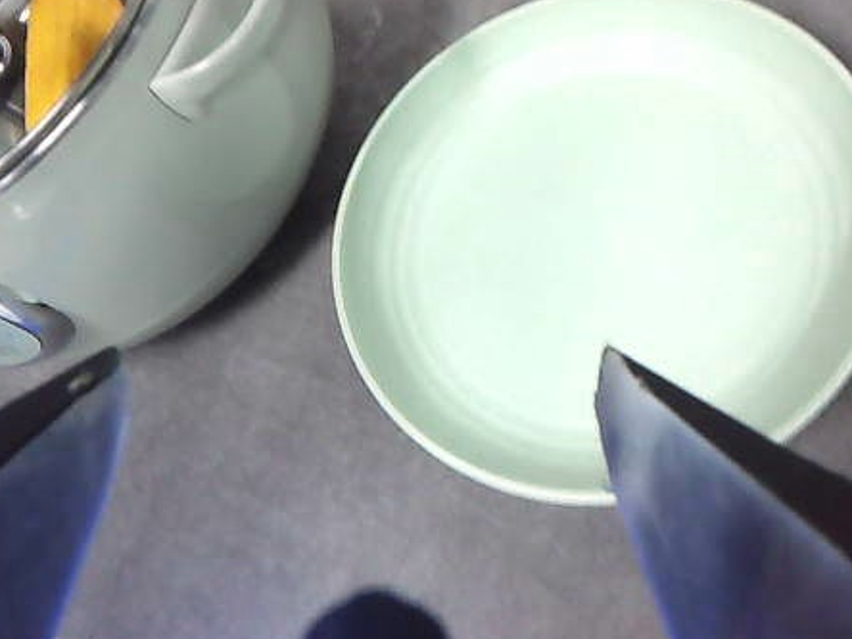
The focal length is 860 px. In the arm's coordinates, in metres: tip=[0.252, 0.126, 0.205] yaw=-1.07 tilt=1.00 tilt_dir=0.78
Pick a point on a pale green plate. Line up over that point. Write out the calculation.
Pale green plate: at (639, 167)
Where the gripper would land: (587, 581)
Offset right in the image ≈ 0.042 m
Offset up in the image ≈ 0.142 m
Image right, in the arm's axes = (cos(yaw), sin(yaw)) = (cos(-1.07), sin(-1.07)) = (0.480, -0.877)
Image up, in the arm's axes = (-sin(yaw), cos(yaw)) = (0.877, 0.480)
Move = offset right * image right + offset up * image up = 0.042 * (0.480, -0.877) + 0.142 * (0.877, 0.480) = (0.145, 0.031) m
Goal = tip + move = (0.252, 0.126) + (0.145, 0.031) = (0.397, 0.157) m
Distance to move = sqrt(0.145^2 + 0.031^2) = 0.148 m
Already lined up (within 0.02 m)? 0.148 >= 0.02, so no
